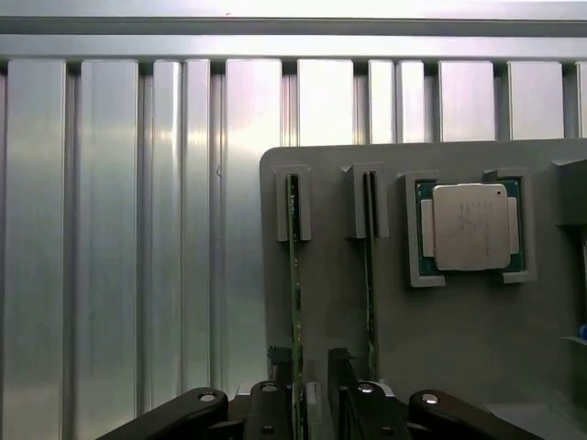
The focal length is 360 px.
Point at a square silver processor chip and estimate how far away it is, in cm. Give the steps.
Position in the image: (471, 222)
Edge pixels: (470, 184), (472, 270)
Apparent size = sqrt((472 - 470)**2 + (270 - 184)**2) = 86 px
True size ~ 4.2 cm
Distance from the camera = focal length * true size / apparent size = 360 * 4.2 / 86 = 17.6 cm
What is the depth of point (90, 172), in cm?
19.6
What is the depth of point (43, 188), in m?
0.195
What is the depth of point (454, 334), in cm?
18.9
